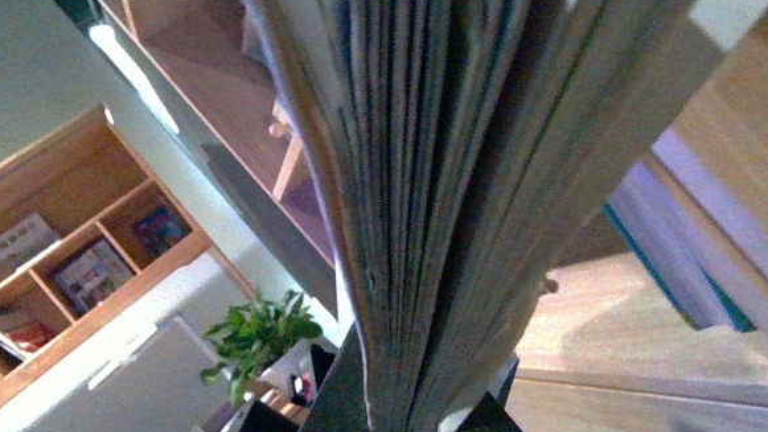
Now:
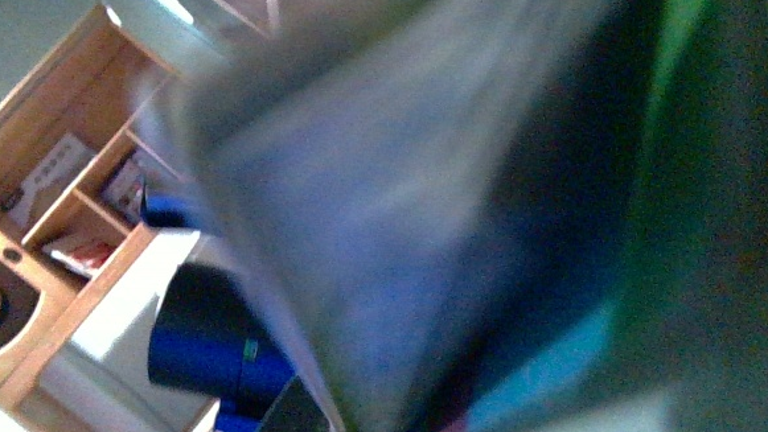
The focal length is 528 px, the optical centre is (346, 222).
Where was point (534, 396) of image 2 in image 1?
on the gripper
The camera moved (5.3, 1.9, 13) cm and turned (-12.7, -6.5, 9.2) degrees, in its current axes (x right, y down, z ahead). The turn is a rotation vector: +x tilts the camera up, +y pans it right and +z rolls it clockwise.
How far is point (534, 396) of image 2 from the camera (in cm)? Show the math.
In image 1: it moves with the camera, so can't triangulate
Estimated depth ≈ 7.7 cm
